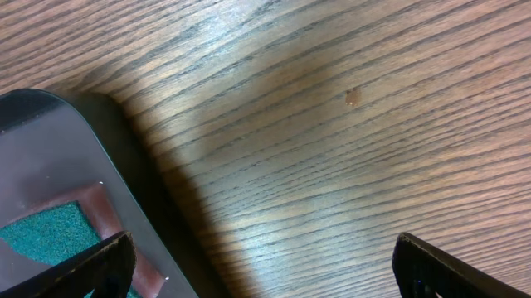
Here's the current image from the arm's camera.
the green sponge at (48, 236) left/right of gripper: left
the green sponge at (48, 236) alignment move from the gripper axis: 4.9in to the left, 1.6in down
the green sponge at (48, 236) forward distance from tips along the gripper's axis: 1.8in
